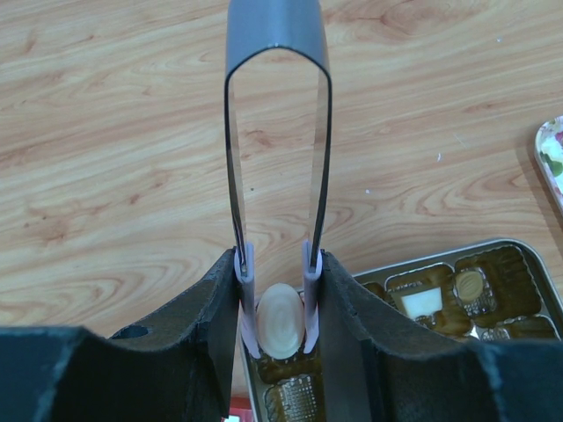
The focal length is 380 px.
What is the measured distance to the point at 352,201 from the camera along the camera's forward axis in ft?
0.971

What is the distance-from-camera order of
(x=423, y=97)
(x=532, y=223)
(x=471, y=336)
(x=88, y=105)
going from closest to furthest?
(x=471, y=336) → (x=532, y=223) → (x=423, y=97) → (x=88, y=105)

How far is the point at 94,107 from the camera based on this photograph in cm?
33.9

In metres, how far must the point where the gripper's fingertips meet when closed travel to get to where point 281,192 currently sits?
0.157

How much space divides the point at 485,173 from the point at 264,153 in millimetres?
174

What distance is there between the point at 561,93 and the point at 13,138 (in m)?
0.470

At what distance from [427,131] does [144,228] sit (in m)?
0.240

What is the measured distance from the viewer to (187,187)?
31.0 centimetres

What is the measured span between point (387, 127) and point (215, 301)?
257 mm

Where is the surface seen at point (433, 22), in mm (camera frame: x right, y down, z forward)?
(135, -168, 338)

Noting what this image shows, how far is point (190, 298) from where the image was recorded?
0.096 m

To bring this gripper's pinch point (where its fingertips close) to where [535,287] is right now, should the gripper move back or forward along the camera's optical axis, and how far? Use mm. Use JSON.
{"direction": "forward", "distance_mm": 71}

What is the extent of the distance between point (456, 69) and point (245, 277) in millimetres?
293

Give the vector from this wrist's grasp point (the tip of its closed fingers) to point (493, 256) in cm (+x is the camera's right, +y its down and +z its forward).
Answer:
(13.1, 0.9, 8.3)

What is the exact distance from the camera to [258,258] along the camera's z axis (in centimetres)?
28.9

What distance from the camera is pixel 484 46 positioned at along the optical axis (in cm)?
32.7

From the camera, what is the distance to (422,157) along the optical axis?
302 millimetres

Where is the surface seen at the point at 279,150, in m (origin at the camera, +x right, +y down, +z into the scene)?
(-0.002, -0.049, 0.313)

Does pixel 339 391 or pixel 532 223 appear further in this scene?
pixel 532 223

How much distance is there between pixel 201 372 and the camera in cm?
7.3

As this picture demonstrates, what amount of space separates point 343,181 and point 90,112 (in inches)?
9.10

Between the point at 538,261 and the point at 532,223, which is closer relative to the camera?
the point at 538,261

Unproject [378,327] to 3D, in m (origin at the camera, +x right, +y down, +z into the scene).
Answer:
(0.020, 0.024, 0.079)

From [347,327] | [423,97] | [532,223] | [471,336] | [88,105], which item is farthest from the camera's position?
[88,105]

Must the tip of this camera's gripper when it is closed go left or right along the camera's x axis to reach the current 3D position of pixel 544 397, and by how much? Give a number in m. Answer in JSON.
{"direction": "right", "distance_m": 0.023}

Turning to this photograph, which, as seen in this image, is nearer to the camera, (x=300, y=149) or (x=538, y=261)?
(x=538, y=261)

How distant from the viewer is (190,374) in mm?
64
